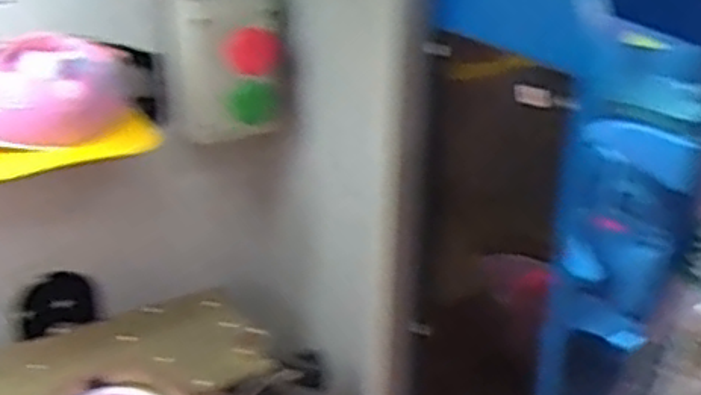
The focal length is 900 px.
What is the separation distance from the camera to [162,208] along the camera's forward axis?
837 millimetres

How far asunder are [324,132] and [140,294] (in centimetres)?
25.8

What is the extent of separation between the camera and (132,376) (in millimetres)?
763

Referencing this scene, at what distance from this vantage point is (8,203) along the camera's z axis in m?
0.788

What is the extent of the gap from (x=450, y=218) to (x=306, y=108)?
0.303 m

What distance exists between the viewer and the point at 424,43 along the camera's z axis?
0.587 m

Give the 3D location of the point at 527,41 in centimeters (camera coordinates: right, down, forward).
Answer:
(13.4, -11.8, 67.8)

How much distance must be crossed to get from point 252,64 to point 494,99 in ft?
0.942

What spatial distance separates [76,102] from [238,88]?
0.488 ft

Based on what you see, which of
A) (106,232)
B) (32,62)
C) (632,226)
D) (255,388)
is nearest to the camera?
(32,62)

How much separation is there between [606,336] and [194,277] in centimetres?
41.7

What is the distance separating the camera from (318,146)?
0.818 m

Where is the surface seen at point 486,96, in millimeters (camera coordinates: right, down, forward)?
(139, -104, 917)

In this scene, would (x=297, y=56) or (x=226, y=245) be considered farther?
(x=226, y=245)

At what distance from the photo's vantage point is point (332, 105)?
0.785 meters

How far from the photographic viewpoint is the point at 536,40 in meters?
0.679

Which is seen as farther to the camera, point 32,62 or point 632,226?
point 632,226

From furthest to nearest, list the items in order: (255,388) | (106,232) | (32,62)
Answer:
(106,232), (255,388), (32,62)

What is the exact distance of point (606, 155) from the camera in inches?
36.71

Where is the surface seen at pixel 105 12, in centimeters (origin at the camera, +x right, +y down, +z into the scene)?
(-20.7, -15.6, 75.3)

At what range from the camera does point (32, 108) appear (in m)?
0.662

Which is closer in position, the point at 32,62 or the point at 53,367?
the point at 32,62

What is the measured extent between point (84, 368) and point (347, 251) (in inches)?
10.89
